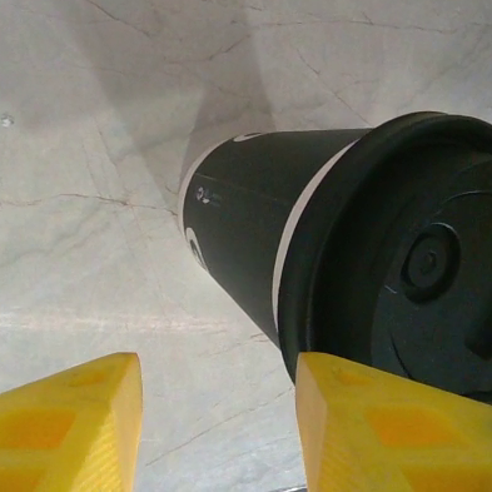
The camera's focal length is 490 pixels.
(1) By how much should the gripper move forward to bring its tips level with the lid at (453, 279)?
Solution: 0.025 metres
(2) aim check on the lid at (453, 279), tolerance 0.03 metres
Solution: no
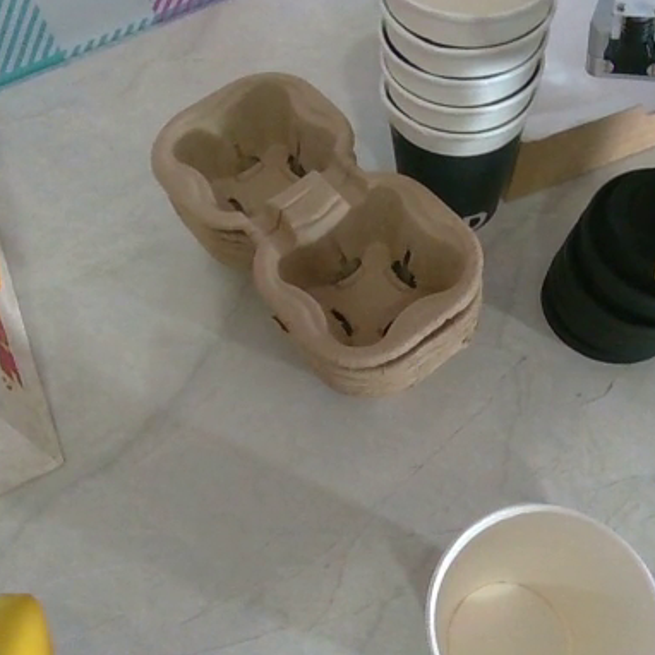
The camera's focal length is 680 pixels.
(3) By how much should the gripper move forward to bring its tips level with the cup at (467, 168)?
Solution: 0.331 metres
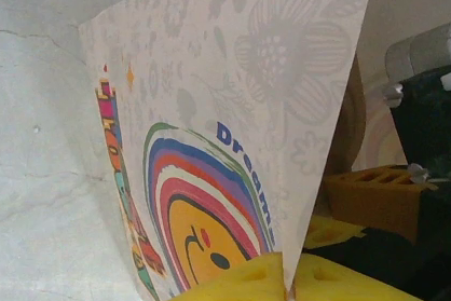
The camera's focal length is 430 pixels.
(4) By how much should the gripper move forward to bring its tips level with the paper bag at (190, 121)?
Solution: 0.064 metres
